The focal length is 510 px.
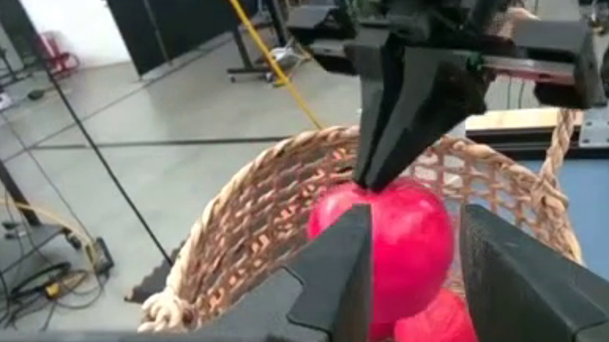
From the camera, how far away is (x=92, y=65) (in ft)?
20.808

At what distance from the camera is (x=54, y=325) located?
2329 millimetres

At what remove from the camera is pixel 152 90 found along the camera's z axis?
5.325 meters

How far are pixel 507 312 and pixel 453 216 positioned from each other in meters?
0.410

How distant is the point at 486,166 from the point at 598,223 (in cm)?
28.2

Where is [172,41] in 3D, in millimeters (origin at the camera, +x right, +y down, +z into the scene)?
(-1458, -1461, 5889)

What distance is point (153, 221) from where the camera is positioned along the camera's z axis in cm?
290.4

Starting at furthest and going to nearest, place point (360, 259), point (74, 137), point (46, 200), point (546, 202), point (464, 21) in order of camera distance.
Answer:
point (74, 137), point (46, 200), point (546, 202), point (464, 21), point (360, 259)

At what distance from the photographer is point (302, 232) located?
0.489 m

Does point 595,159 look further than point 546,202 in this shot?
Yes

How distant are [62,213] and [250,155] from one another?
3.897ft

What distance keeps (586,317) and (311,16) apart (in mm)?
274

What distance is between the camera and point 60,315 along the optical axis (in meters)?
2.373

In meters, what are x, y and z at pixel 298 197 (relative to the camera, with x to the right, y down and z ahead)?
(-0.003, 0.023, 0.463)

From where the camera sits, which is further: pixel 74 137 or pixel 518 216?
pixel 74 137

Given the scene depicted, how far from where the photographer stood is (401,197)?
260 mm

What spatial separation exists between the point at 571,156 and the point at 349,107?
281.6cm

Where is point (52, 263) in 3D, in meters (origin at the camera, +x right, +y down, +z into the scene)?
(-1.220, 0.452, 2.691)

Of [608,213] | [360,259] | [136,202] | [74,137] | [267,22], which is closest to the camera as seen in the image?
[360,259]

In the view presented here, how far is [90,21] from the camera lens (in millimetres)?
5962

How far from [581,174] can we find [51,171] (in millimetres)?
4111

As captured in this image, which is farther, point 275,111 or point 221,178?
point 275,111

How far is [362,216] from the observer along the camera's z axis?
100mm
